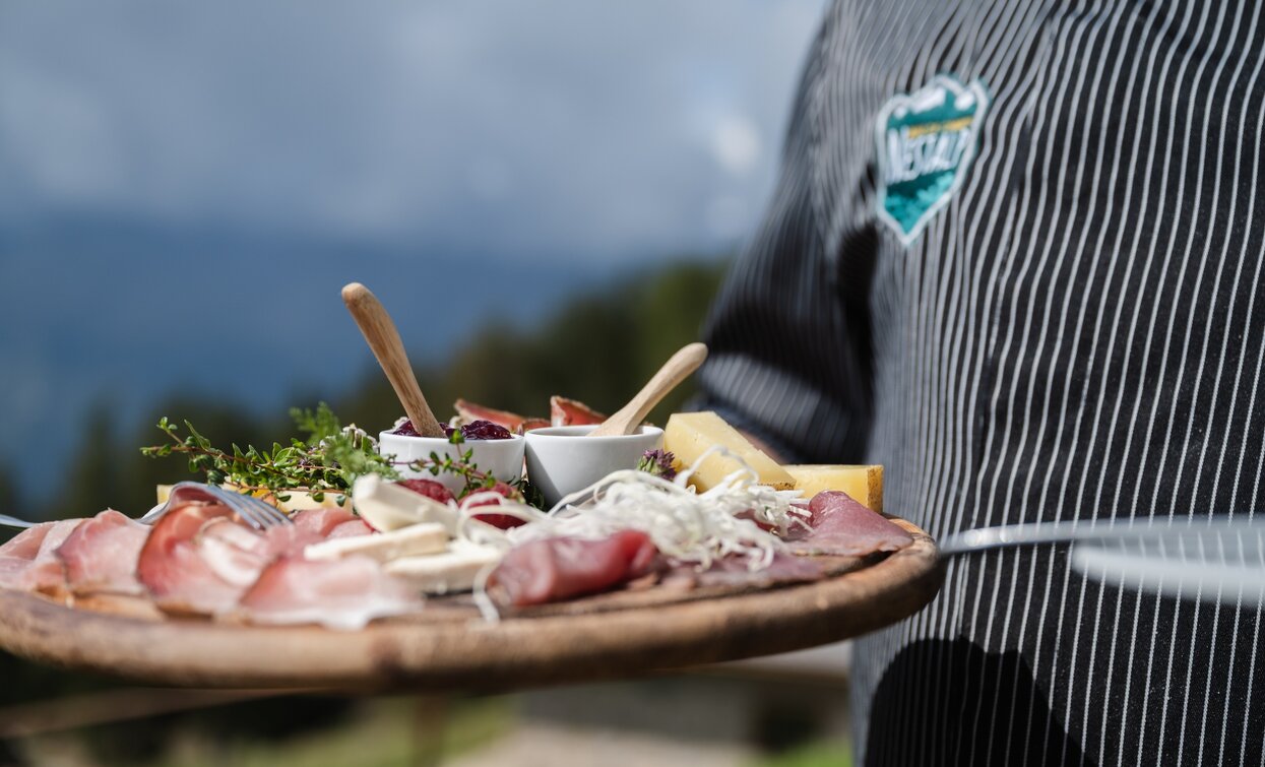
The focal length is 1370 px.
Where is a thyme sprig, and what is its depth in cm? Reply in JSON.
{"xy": [315, 459], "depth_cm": 65.5}
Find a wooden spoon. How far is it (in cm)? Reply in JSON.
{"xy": [391, 356], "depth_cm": 61.0}
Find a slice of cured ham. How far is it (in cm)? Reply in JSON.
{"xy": [325, 593], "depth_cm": 48.3}
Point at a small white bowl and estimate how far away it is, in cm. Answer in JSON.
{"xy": [482, 456], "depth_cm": 60.3}
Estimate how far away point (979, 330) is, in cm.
78.5
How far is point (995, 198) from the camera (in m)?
0.801
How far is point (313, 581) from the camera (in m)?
0.487
